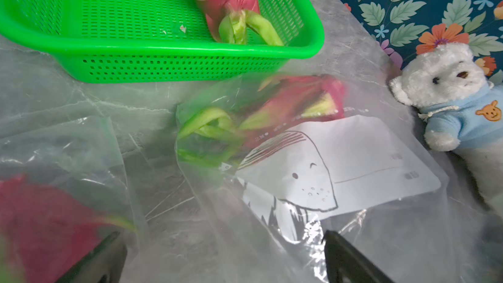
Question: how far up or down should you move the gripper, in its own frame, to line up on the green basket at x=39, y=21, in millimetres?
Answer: Move 83 mm up.

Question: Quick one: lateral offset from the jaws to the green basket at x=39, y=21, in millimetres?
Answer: That's 207 mm to the left.

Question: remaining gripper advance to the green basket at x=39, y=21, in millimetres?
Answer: Something like 187 mm.

